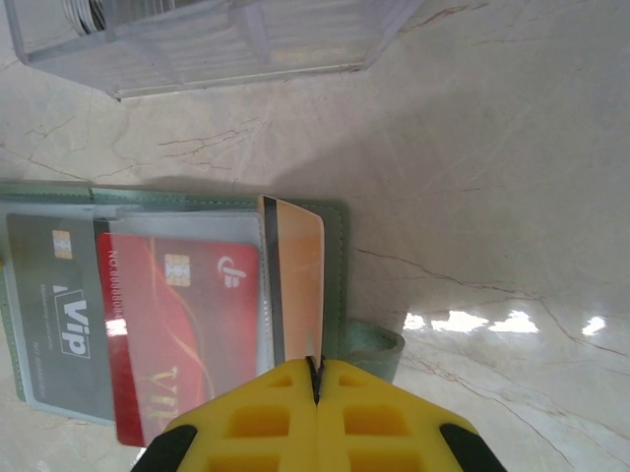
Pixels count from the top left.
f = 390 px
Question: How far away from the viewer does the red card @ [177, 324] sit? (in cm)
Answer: 14.0 centimetres.

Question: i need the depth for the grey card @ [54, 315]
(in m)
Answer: 0.158 metres.

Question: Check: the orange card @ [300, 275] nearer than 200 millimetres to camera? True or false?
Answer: True.

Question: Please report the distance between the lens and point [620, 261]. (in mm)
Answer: 105 millimetres.

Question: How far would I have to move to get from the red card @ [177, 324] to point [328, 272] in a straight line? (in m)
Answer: 0.059 metres.

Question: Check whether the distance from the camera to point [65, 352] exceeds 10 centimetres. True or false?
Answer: True.

